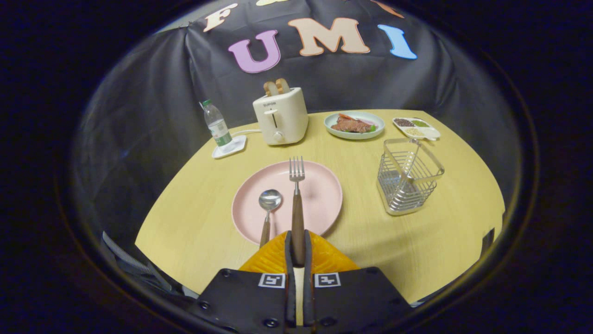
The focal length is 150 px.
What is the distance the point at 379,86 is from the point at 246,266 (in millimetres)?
877

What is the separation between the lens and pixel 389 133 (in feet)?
1.41

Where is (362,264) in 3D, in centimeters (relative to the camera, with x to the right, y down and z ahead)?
(9.1, 15.0, 16.7)

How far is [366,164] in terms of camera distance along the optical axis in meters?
0.34

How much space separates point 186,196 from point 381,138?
0.63 meters

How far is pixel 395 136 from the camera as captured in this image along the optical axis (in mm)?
411

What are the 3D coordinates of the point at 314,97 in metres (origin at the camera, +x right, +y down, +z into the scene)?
(0.078, -0.453, 0.696)

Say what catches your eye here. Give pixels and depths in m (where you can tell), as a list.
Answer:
- round bench [195, 222]: 0.277 m
- clear water bottle [216, 126]
- small white divided dish [416, 128]: 0.400 m
- small white square coaster [229, 148]: 0.528 m
- cream toaster [281, 117]: 0.396 m

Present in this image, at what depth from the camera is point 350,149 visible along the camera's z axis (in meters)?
0.40

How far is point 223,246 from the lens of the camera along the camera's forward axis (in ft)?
0.75

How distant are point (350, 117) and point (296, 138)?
0.753 ft

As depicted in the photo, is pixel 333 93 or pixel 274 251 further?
pixel 333 93

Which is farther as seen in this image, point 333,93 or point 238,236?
point 333,93

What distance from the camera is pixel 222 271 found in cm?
6.1

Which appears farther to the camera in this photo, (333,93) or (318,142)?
(333,93)

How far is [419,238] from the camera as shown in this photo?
16.5 cm

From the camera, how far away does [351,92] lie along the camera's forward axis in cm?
63.7

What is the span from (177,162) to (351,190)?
3.254ft
